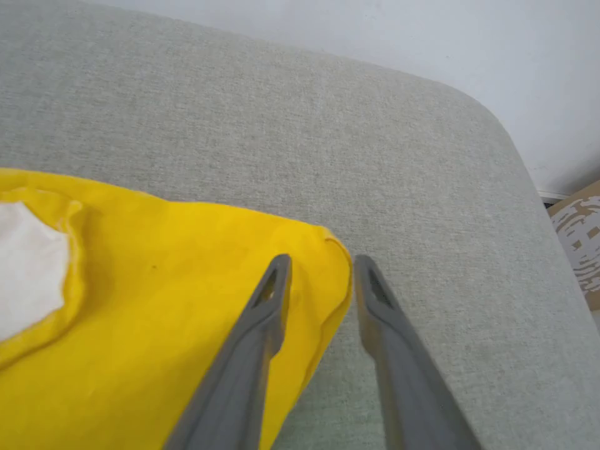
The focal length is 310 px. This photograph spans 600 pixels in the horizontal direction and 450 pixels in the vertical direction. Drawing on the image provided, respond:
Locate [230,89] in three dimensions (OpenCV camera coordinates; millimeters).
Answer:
(-44, -88, 203)

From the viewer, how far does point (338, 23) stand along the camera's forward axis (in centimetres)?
35.4

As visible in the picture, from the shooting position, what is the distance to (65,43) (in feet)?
0.618

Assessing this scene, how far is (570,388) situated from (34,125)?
0.322 metres

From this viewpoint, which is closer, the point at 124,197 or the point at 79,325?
the point at 79,325

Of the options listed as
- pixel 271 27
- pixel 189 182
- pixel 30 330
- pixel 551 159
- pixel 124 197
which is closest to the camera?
pixel 30 330

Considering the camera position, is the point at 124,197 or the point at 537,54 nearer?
the point at 124,197

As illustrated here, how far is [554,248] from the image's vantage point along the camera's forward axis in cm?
22.4

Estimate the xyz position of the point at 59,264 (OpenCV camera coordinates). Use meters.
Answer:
(-0.085, 0.014, 0.113)

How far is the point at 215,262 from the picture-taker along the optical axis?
0.131 meters

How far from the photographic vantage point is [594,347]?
189 millimetres

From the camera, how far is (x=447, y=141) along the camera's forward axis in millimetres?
241

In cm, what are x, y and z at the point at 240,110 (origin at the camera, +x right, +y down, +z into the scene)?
(-3.7, -7.1, 19.4)

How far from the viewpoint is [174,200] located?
15.1 centimetres

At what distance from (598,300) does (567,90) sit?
1.367 feet

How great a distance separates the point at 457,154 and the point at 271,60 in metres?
0.161

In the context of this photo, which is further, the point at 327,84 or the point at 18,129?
the point at 327,84

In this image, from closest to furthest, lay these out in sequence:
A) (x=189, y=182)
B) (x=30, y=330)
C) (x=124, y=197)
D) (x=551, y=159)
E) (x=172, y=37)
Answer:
(x=30, y=330)
(x=124, y=197)
(x=189, y=182)
(x=172, y=37)
(x=551, y=159)

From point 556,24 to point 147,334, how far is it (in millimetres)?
520

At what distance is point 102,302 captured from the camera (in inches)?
4.50

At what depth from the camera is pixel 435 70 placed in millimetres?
407

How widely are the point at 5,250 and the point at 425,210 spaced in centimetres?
20.3

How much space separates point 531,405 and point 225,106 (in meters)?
0.243
